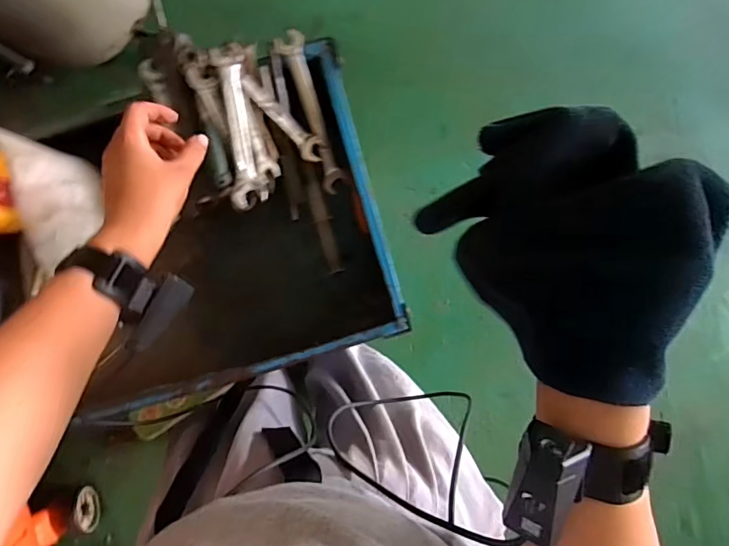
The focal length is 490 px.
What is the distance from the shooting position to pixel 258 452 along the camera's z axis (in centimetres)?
47.6

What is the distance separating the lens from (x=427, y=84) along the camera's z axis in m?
1.403

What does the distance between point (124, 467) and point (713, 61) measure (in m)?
1.856

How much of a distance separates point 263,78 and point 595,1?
1.119m

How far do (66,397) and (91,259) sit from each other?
0.319 feet

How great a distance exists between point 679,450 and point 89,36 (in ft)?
5.719

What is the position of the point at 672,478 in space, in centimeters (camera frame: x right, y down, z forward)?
(84.5, 56.5, 133.2)

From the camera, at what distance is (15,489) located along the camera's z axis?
29.4cm

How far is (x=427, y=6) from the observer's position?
1.335 metres

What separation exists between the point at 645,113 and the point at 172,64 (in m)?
1.267

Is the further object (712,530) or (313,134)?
(712,530)

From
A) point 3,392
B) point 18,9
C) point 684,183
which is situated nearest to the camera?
point 684,183

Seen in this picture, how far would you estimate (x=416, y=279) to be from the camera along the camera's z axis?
4.450ft

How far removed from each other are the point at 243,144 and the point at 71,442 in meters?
1.084

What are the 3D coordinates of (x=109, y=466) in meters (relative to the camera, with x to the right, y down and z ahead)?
(-0.658, 0.499, 1.253)

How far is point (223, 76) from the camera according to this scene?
524 millimetres

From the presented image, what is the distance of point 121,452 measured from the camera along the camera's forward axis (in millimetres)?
1262

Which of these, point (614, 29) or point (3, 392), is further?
point (614, 29)

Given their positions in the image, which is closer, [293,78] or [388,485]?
[388,485]

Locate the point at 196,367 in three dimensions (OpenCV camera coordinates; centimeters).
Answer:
(-22.1, 12.5, 64.0)

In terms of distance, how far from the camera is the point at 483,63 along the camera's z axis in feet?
4.484

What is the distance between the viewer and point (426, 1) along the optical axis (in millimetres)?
1330

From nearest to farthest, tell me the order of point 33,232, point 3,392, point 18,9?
point 3,392, point 33,232, point 18,9
